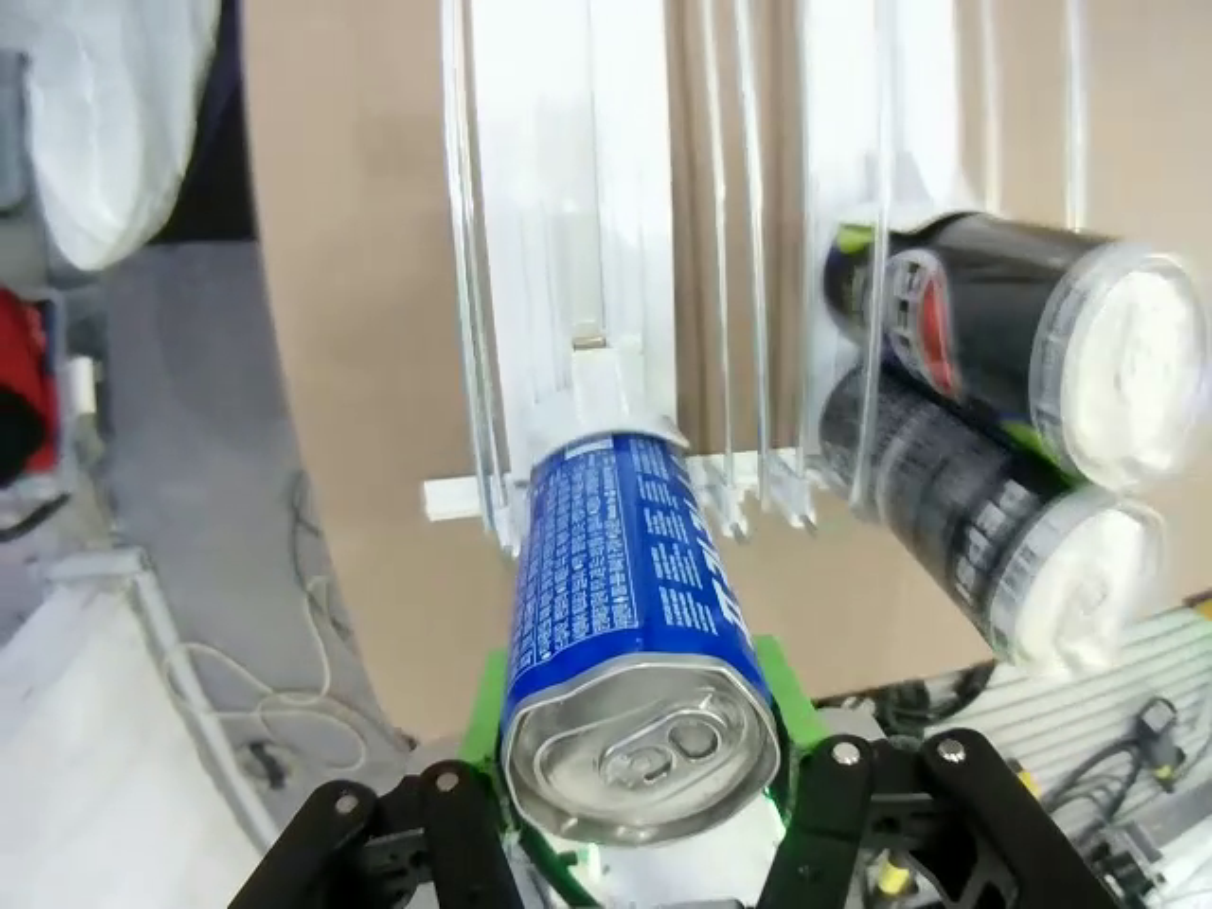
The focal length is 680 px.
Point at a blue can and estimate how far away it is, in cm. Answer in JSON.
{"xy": [637, 724], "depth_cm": 11.2}
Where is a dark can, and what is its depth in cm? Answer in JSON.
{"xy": [1067, 336], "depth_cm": 11.5}
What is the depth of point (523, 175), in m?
0.216
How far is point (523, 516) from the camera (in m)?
0.256
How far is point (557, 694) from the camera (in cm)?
11.0
